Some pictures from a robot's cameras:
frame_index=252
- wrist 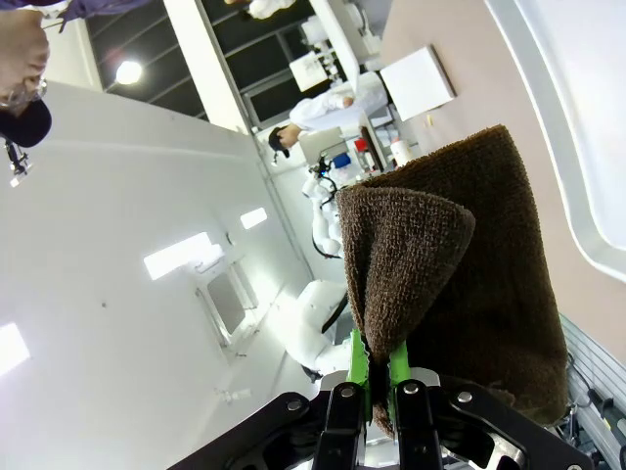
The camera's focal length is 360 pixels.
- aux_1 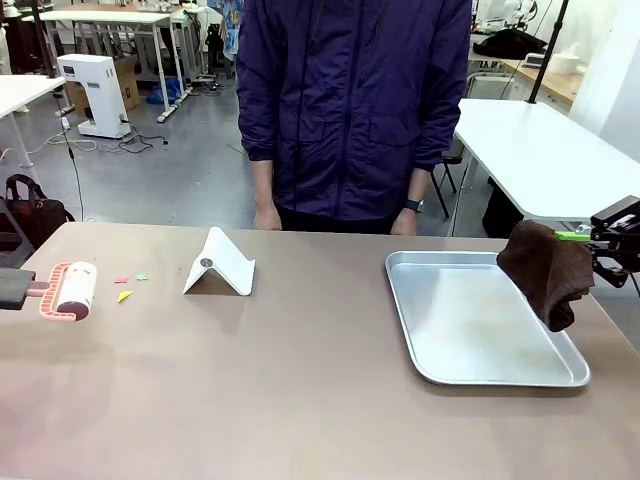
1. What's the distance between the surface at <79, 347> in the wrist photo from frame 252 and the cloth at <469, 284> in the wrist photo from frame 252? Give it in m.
1.98 meters
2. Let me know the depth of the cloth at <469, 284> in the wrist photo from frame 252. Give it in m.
0.14 meters
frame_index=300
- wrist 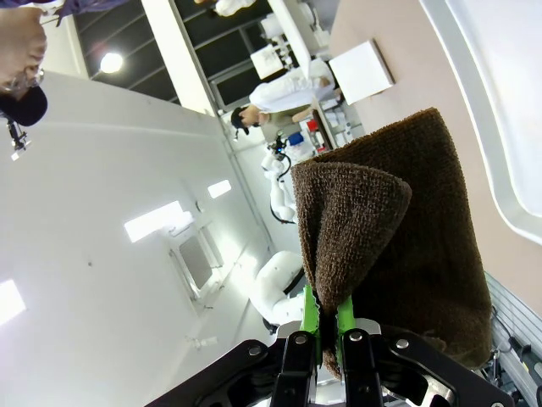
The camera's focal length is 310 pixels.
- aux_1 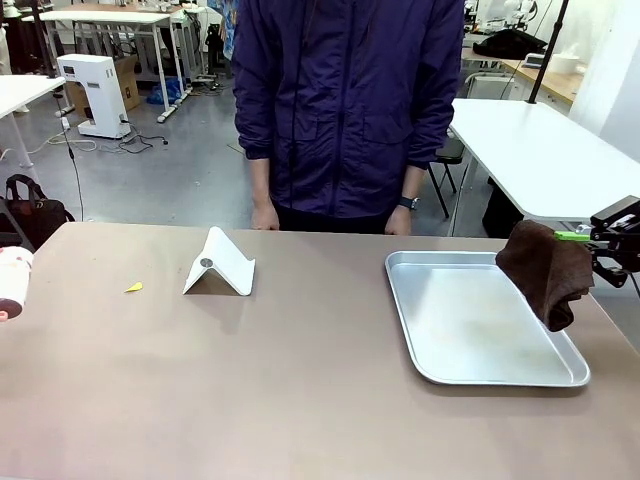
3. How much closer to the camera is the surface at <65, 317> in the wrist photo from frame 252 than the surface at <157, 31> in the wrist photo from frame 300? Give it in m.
4.18 meters
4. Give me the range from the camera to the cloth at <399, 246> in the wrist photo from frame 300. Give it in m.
0.14 meters
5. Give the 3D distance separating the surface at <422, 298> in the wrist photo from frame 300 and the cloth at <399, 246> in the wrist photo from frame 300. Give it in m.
0.03 meters
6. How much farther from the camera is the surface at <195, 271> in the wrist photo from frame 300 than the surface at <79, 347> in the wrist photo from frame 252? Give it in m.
1.63 meters
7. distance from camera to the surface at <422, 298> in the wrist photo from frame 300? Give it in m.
0.14 meters
